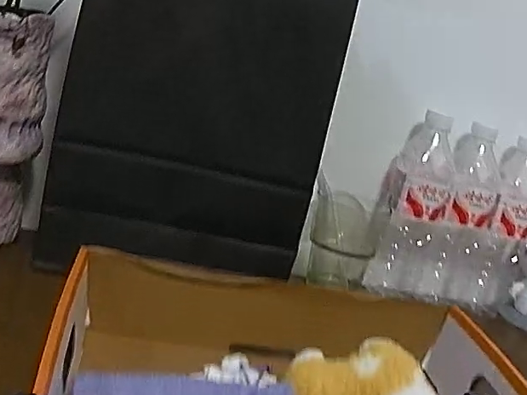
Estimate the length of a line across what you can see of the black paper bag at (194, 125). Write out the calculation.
True size ≈ 25.4 cm
Endpoints: (62, 96), (321, 153)
Apparent size = sqrt((321 - 62)^2 + (153 - 96)^2) = 265 px
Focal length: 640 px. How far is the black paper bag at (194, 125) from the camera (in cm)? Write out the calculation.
Distance = focal length * true size / apparent size = 640 * 25.4 / 265 = 61.3 cm
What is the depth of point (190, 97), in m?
0.59
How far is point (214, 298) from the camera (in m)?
0.53
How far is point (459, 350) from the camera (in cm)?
53.5
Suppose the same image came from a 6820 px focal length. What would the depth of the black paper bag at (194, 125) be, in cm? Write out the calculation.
Distance = focal length * true size / apparent size = 6820 * 25.4 / 265 = 653.7 cm
